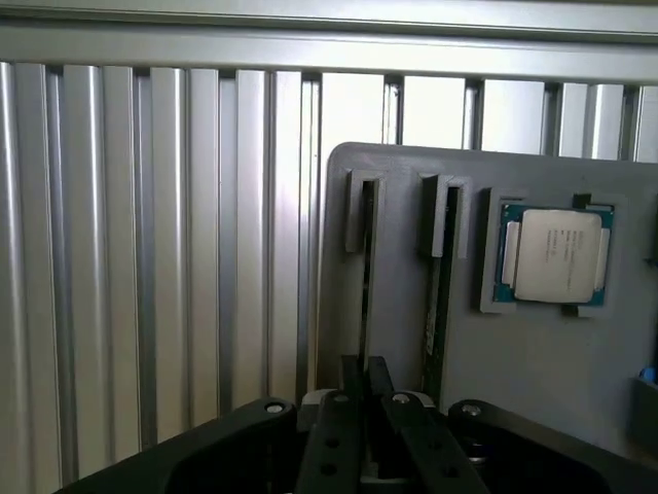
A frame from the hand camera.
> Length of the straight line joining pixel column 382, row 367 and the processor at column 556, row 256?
approximately 10.2 centimeters
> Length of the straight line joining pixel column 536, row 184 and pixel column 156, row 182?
approximately 18.2 centimeters
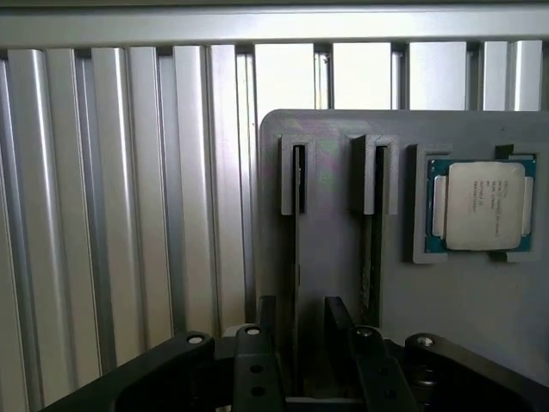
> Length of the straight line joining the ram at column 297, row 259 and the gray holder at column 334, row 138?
approximately 6.2 centimeters
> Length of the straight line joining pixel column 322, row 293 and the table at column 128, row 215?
approximately 10.8 centimeters
